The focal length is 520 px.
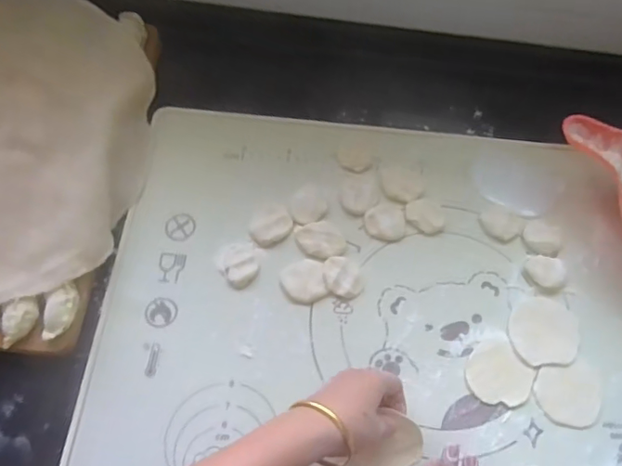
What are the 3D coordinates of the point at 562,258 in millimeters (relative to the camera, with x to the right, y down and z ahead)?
(264, 26, 517)

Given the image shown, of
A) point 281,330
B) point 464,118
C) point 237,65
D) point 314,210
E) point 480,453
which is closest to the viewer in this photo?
point 480,453

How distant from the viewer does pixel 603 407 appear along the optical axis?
450 mm

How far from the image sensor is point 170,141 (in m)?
0.62

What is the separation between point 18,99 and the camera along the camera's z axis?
626mm

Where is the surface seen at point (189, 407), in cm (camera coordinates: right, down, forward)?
(-11.0, 16.2, 48.4)

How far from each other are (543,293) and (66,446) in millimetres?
470

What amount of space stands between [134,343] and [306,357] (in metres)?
0.16

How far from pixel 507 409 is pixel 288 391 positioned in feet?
0.68

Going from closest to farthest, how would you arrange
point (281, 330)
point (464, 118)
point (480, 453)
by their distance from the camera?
1. point (480, 453)
2. point (281, 330)
3. point (464, 118)

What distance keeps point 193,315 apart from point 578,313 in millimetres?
386

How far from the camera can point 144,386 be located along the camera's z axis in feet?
1.63

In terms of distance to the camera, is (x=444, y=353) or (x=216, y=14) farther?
(x=216, y=14)

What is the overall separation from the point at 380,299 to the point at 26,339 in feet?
1.07

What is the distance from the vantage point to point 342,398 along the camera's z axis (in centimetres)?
38.0

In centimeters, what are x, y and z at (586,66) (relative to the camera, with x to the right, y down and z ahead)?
(33.4, -20.2, 61.4)

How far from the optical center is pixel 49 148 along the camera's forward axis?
23.31 inches

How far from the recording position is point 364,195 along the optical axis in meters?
0.57

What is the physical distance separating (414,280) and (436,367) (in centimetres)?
9.2

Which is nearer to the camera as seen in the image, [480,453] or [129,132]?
[480,453]

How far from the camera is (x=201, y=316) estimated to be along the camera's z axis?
524mm

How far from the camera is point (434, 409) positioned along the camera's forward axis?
462 millimetres

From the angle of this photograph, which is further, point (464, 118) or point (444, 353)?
point (464, 118)
